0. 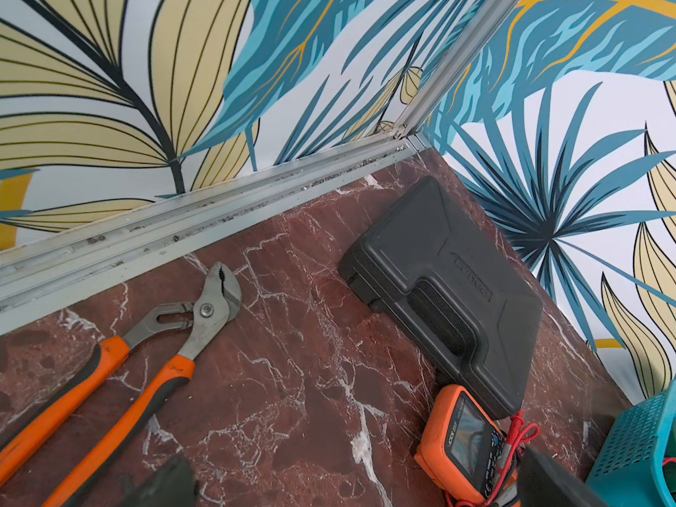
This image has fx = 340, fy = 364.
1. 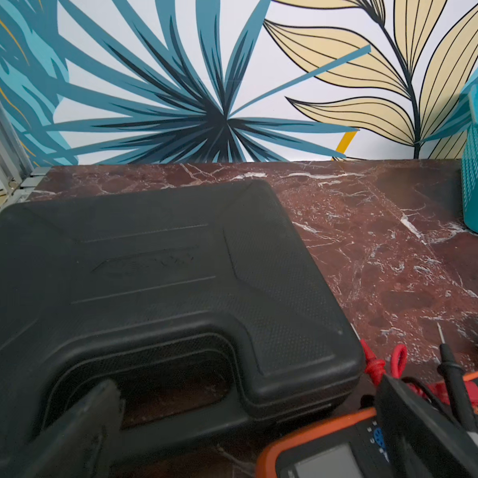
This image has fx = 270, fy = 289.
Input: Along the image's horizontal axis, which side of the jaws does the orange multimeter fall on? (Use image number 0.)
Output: Right
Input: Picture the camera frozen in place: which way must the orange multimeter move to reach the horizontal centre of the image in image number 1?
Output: Left
